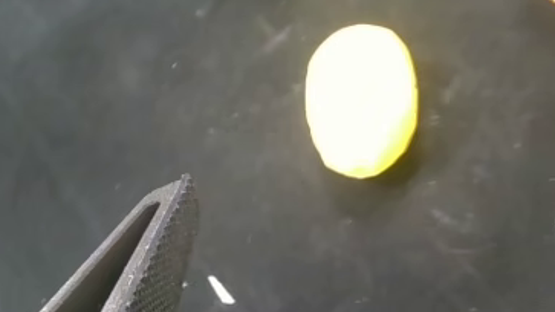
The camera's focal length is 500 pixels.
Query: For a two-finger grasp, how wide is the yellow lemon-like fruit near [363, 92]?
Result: ~5.9 centimeters
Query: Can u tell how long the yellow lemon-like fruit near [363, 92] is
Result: ~8.5 centimeters
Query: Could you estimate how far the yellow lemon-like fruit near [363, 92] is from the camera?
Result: ~25.8 centimeters
